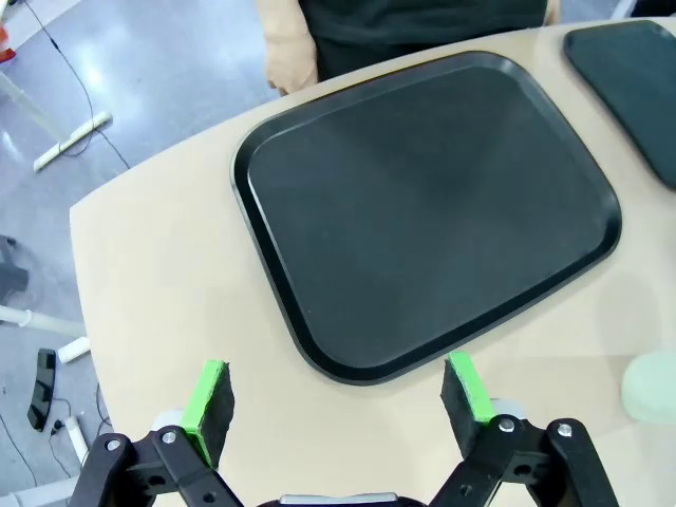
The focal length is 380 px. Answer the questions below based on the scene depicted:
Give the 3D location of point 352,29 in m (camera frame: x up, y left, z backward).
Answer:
(0.294, -0.019, -0.424)

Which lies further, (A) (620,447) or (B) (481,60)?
(B) (481,60)

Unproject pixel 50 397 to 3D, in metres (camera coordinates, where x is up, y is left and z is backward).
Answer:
(-0.530, 1.113, -1.116)

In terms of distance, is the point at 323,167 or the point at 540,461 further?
the point at 323,167

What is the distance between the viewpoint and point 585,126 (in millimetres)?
352

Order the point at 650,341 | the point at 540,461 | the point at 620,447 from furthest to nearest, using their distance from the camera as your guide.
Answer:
1. the point at 650,341
2. the point at 620,447
3. the point at 540,461

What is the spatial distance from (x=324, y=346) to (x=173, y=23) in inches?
79.77

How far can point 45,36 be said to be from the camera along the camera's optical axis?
174.5 cm

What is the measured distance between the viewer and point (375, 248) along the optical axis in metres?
0.324

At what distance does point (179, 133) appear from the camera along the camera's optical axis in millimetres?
1398

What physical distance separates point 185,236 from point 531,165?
1.127 ft

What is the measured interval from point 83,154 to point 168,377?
1609 mm

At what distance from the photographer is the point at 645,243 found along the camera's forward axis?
312 mm

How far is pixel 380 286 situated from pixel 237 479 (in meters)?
0.206

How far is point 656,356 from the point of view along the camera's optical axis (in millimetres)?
280

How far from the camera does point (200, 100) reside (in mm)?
1432

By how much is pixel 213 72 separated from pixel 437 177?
1495 mm

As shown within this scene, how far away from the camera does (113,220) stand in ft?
1.151

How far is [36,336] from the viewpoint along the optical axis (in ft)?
3.890

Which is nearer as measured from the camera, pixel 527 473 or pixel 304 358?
pixel 527 473

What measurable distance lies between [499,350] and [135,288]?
33.3 cm

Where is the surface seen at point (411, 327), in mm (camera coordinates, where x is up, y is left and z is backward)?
(-54, -61, -304)

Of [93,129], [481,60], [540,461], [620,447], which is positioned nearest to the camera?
[540,461]
